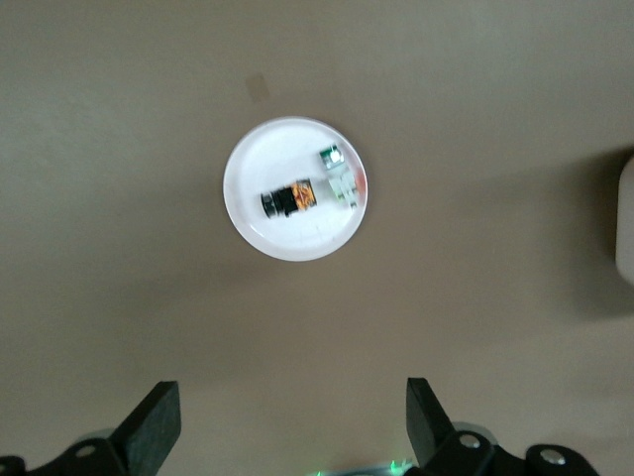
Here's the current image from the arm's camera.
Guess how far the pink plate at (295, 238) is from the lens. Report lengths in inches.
20.9 inches.
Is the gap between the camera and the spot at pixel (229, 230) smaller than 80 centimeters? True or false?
True.
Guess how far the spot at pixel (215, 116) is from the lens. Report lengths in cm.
48.1 centimeters.
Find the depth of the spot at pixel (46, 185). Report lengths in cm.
50.8 centimeters.
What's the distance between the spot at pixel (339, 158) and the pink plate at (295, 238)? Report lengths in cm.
12.8 centimeters.
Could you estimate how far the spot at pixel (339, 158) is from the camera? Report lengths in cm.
47.2 centimeters.
